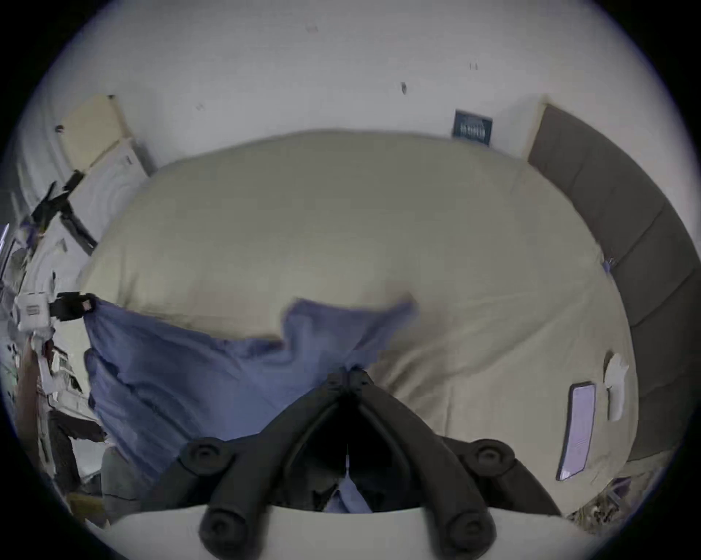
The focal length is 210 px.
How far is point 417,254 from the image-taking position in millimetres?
302

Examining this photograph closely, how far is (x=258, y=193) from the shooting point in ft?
1.445

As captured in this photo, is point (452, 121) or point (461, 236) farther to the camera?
point (452, 121)

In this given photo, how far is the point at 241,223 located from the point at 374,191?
0.928 feet

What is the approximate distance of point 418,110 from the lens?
0.642 m

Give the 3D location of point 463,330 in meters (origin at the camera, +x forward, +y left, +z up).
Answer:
(0.233, -0.143, -0.063)

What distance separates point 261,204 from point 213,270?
18.3 cm

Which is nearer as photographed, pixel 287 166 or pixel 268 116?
pixel 287 166

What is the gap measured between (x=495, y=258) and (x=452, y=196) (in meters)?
0.172

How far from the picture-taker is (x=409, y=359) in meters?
0.223

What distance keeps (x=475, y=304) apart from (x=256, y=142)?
103.5 cm

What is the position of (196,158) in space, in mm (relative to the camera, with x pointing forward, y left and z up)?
(828, 879, 699)

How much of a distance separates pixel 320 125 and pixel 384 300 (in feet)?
2.917

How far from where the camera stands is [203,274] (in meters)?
0.313

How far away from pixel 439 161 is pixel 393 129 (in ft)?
1.246

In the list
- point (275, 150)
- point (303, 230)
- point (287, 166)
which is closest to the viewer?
point (303, 230)

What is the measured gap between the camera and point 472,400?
7.36 inches

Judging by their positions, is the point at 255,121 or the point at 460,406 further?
the point at 255,121

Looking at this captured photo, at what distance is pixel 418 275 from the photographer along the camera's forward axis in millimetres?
281

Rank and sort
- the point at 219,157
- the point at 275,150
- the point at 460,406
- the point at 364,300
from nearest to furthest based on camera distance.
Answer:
1. the point at 460,406
2. the point at 364,300
3. the point at 275,150
4. the point at 219,157

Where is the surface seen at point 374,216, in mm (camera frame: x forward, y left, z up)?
(356, -43, 114)

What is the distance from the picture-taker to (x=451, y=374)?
0.680ft

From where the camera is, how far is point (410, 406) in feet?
0.636
